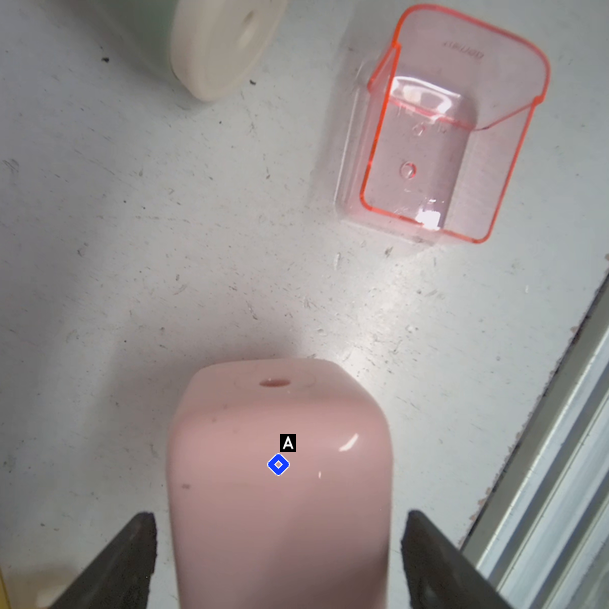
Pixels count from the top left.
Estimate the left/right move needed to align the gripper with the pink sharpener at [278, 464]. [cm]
The lateral offset of the pink sharpener at [278, 464] from the gripper fingertips is 0.4 cm right.

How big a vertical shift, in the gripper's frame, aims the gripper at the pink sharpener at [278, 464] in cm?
In the wrist view, the vertical jog that puts the tool tip in line with the pink sharpener at [278, 464] is 2.6 cm up.

